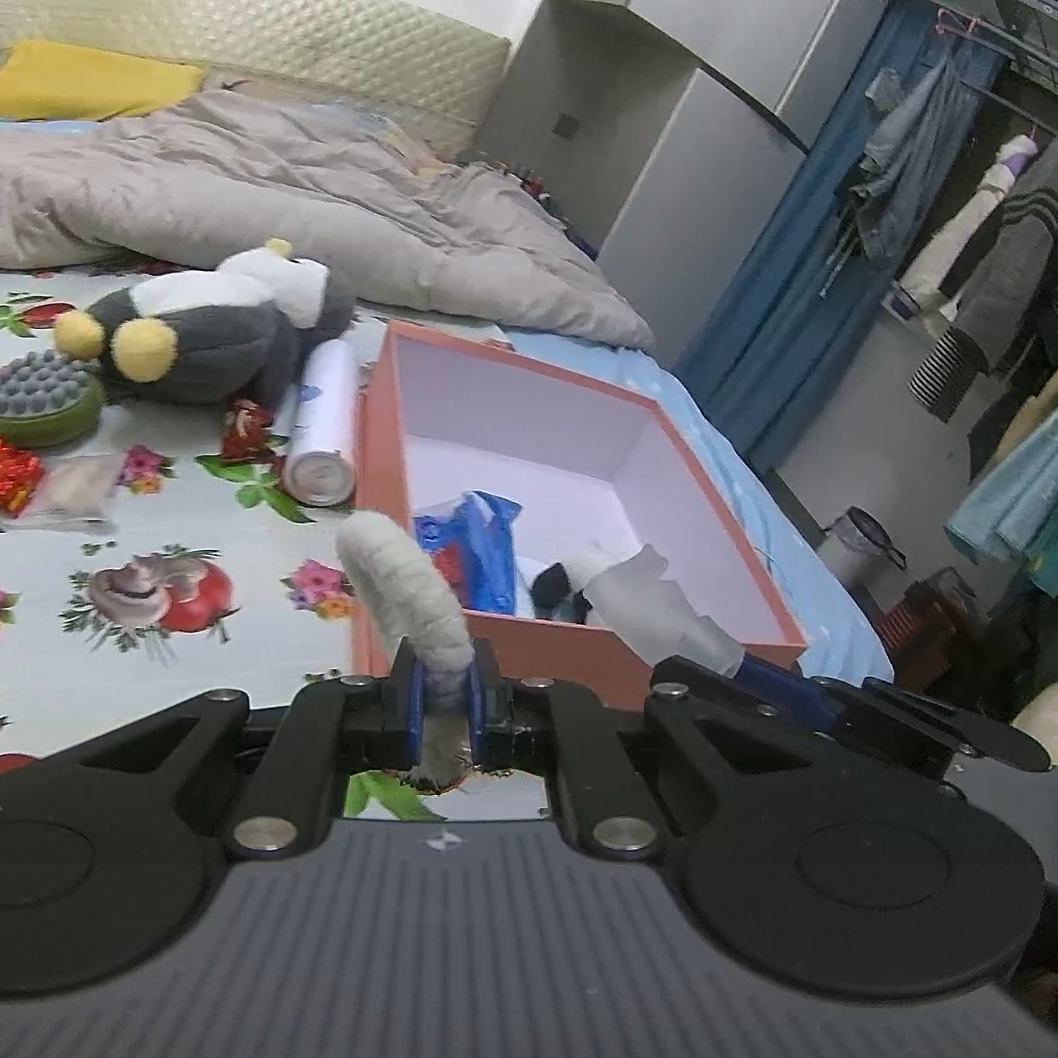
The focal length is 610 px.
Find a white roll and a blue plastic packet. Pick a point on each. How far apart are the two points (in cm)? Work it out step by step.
White roll: at (319, 461), depth: about 47.9 cm
Blue plastic packet: at (464, 538), depth: about 45.7 cm
Gap across the image: about 12.9 cm
Depth gap = 47.9 - 45.7 = 2.2 cm
Distance = sqrt(gap across the image^2 + depth gap^2) = sqrt(12.9^2 + 2.2^2) = 13.1 cm
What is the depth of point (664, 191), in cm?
183.6
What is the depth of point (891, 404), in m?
1.848
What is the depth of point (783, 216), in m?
2.019
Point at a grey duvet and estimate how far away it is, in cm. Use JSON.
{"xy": [206, 177], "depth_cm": 70.2}
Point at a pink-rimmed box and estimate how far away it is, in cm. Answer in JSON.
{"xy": [455, 417], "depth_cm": 61.9}
